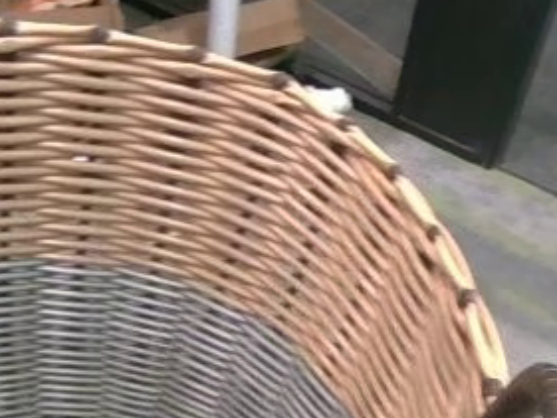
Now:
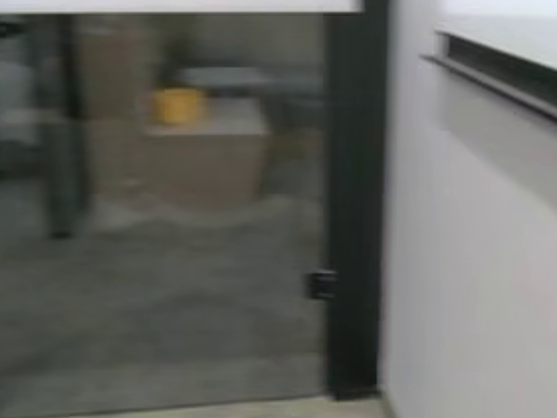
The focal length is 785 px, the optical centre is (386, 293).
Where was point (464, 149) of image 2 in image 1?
out of view
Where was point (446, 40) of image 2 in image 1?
out of view
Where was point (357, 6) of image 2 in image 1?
out of view
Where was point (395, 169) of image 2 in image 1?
out of view
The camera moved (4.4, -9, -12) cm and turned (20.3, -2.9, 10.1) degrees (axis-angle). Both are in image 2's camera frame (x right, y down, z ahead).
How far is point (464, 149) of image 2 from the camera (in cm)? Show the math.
In image 1: out of view, so can't triangulate
Depth ≈ 132.3 cm
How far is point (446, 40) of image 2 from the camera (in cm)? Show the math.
In image 1: out of view, so can't triangulate
Depth ≈ 135.7 cm
